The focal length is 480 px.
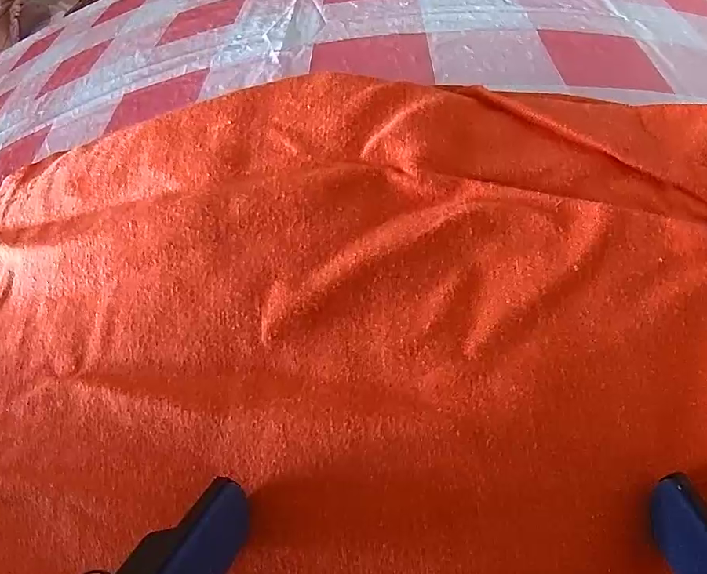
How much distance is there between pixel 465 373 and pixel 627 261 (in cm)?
5.4

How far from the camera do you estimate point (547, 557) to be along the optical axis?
0.087 metres

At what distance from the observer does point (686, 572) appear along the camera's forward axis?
0.221 feet

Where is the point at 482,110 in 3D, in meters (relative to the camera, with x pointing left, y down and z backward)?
(-0.038, -0.056, -0.142)

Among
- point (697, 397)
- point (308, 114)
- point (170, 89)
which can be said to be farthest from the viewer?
point (170, 89)

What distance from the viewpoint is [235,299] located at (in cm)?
13.2

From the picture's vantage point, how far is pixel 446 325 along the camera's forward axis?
117 millimetres

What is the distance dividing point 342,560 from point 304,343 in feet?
0.177

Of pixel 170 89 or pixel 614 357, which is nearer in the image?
pixel 614 357

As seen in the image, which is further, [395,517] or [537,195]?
[537,195]

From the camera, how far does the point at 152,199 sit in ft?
0.500

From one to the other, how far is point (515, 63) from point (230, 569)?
0.733 ft

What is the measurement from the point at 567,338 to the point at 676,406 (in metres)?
0.033

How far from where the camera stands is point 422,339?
0.117m

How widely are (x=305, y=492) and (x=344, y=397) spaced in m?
0.025

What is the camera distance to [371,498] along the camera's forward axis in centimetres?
10.2

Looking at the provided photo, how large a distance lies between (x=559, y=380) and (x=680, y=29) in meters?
0.262

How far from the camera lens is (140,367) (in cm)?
13.3

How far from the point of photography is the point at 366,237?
129 mm

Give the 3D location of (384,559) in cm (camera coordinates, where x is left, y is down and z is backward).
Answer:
(-0.5, 5.9, -9.4)

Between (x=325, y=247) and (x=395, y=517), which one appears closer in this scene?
(x=395, y=517)

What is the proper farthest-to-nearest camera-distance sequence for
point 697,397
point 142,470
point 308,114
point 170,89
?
1. point 170,89
2. point 308,114
3. point 142,470
4. point 697,397

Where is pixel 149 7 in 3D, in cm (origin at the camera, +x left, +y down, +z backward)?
(18.1, -23.5, -33.2)
